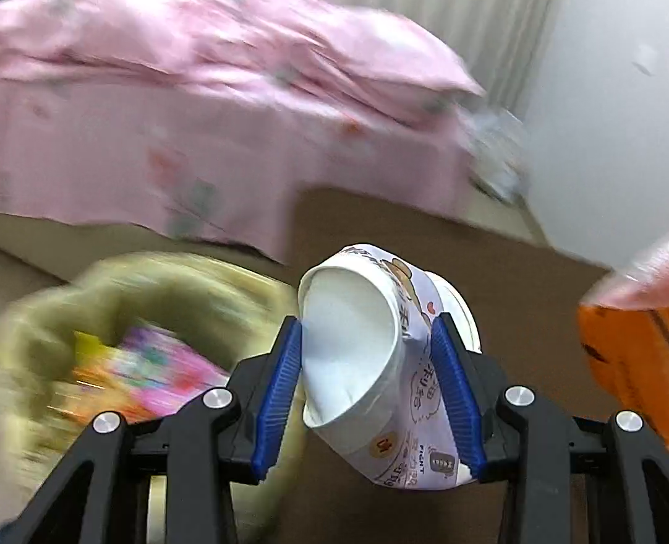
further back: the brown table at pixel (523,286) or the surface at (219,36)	the surface at (219,36)
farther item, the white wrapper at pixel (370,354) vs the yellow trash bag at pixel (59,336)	the yellow trash bag
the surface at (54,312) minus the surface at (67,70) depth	-22.3 cm
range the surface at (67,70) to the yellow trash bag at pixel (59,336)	50.5 cm
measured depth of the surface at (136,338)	28.9 cm
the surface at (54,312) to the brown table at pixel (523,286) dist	47.2 cm
